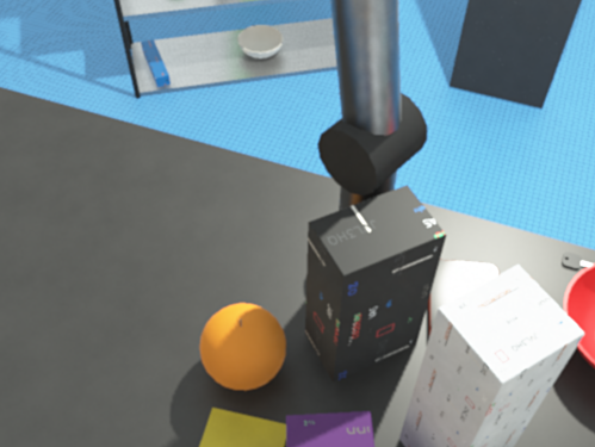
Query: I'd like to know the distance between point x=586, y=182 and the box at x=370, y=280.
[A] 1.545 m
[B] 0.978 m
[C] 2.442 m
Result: A
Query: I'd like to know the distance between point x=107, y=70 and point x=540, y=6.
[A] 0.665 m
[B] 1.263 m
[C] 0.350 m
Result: B
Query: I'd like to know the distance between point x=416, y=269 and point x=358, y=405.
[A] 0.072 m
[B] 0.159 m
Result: B
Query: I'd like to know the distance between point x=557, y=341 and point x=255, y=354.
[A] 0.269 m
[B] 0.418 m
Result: A
